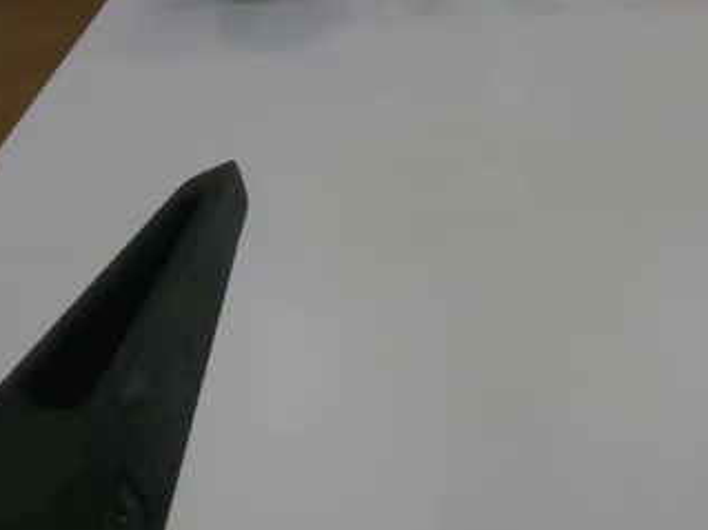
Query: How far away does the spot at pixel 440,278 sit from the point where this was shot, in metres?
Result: Looks like 0.300m.
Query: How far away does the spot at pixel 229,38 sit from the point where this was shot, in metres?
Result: Looks like 0.458m.
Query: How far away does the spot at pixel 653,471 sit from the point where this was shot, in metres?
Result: Looks like 0.229m.
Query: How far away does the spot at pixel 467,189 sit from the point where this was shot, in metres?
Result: Looks like 0.334m.
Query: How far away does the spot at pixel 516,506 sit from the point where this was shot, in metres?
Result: Looks like 0.230m.
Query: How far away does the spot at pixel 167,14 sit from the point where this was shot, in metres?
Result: Looks like 0.491m.
